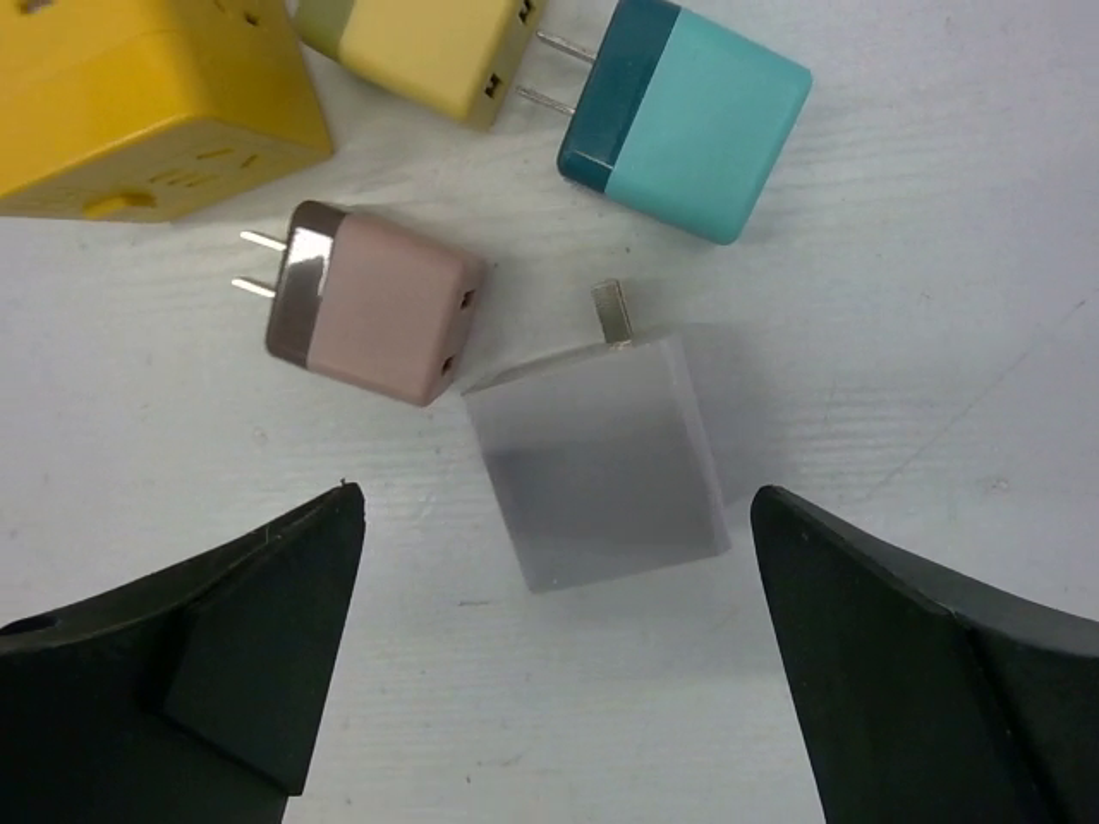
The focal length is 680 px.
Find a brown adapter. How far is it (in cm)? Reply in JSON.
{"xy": [375, 299], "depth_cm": 16.2}
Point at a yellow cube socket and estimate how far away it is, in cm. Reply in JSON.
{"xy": [150, 110], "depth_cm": 12.4}
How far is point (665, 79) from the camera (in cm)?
14.1
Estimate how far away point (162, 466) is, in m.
0.211
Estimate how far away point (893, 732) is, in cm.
8.6
